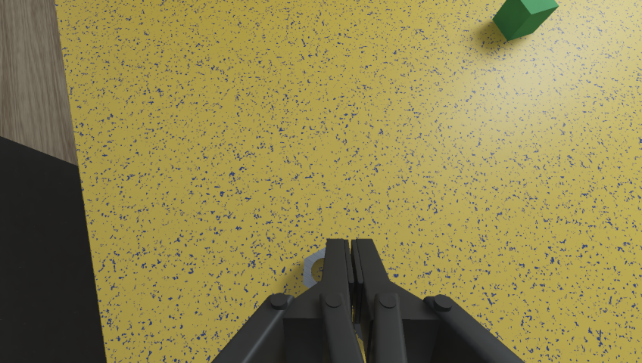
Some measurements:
how far between point (x=589, y=199) and the block located at (x=522, y=17)
Measure in inches. A rough figure will do. Answer in JSON. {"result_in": 7}
In terms of distance to the camera, which is greater: point (x=631, y=13) or point (x=454, y=135)? Answer in JSON. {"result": "point (x=631, y=13)"}
i need the depth for the block located at (x=522, y=17)
Measure in inches. A rough figure will do. Answer in JSON. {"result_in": 10}
Report the depth value at point (x=640, y=262). Measure in inches. A rough figure will do. Answer in JSON. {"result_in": 9}
Which is closer to the camera if you compare point (x=44, y=177) and point (x=589, y=199)? Answer in JSON. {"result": "point (x=589, y=199)"}
Is point (x=222, y=71) less than 6 inches from the camera? Answer in JSON. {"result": false}
